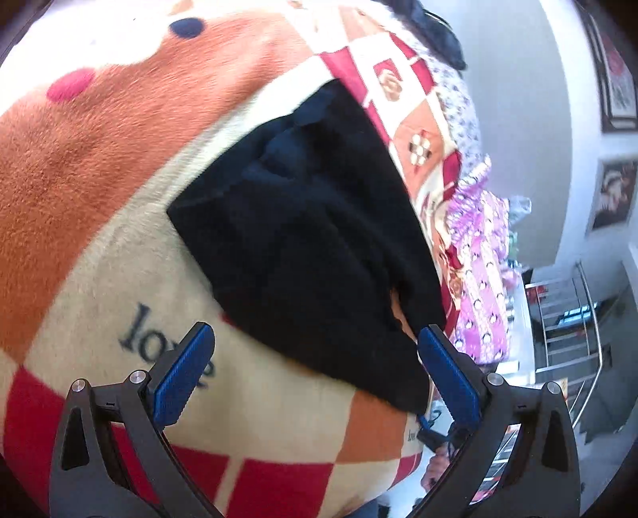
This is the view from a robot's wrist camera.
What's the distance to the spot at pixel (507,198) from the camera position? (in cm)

approx. 132.3 centimetres

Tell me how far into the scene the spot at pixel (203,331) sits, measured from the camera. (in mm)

approx. 99 millimetres

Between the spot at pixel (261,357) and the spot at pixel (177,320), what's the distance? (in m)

approx. 0.066 metres

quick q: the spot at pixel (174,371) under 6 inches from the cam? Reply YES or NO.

YES

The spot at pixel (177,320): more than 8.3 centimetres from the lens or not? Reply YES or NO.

YES

